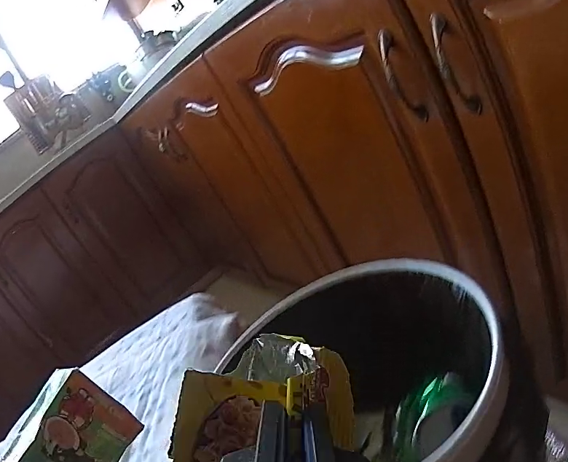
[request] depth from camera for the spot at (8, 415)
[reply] 4 ft or so.
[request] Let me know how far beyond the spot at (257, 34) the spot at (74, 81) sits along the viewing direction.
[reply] It's 4 ft farther away.
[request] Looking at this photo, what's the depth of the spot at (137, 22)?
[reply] About 7 ft.
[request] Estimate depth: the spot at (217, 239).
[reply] It's 5 ft away.
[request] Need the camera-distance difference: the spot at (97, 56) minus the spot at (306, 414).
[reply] I'd say 6 ft.
